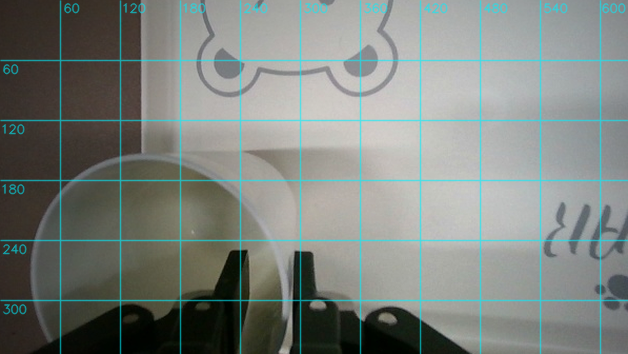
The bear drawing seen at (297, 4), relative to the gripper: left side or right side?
right
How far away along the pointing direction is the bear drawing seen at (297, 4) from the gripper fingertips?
About 3.4 cm, forward only.
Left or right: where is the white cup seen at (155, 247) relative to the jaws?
Left.
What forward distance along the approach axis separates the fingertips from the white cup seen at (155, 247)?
Estimated 1.8 cm.
